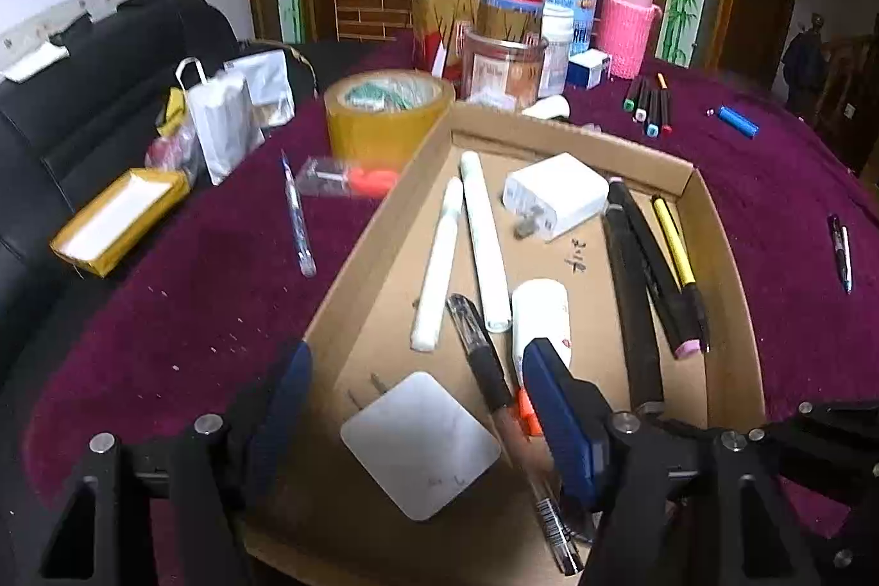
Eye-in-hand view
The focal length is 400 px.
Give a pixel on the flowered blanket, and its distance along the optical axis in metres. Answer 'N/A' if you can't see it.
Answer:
N/A
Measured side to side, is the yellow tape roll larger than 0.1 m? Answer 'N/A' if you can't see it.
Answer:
No.
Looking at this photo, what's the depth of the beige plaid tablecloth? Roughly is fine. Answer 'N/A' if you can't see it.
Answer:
N/A
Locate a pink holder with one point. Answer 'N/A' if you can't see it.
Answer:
(626, 33)
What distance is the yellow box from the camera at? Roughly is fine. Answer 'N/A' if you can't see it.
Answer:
The yellow box is at a depth of 0.69 m.
